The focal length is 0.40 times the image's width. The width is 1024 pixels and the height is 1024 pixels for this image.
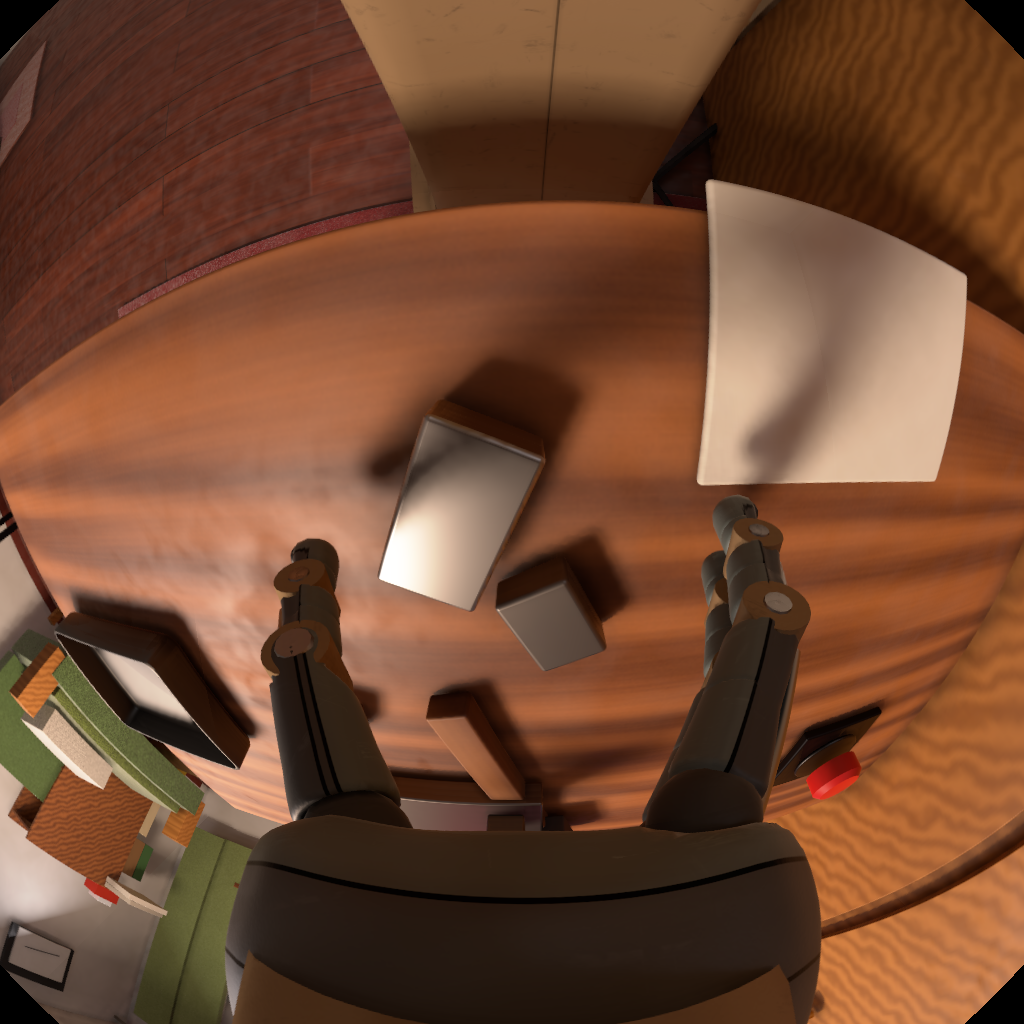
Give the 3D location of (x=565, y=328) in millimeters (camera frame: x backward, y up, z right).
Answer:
(-110, 53, 15)

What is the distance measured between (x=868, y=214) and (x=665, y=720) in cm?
58.6

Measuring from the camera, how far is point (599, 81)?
146 millimetres

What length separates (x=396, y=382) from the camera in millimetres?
119

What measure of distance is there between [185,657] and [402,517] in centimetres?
20.4

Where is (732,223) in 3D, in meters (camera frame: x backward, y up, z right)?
(-0.087, 0.084, 0.064)

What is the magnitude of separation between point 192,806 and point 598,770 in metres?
2.866

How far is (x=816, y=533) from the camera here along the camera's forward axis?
14.0cm

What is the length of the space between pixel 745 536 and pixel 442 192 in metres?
0.402

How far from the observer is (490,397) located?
0.121 metres

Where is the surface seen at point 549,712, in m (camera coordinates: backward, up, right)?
(-0.194, -0.103, 0.019)

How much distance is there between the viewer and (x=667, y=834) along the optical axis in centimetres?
3.4

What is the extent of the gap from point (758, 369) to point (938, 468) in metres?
0.125

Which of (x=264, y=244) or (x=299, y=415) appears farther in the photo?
(x=264, y=244)

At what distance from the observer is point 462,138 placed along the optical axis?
21.4cm

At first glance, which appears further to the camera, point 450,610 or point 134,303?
point 134,303

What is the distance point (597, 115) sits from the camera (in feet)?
0.611

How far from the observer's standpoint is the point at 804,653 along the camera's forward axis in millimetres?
176

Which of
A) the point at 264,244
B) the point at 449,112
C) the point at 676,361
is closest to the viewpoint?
the point at 676,361

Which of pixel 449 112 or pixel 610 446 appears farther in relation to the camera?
pixel 449 112

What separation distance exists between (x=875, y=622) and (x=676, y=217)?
234 millimetres

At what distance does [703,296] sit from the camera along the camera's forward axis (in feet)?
0.336

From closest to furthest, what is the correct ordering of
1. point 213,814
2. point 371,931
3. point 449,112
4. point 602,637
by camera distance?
point 371,931 → point 602,637 → point 449,112 → point 213,814
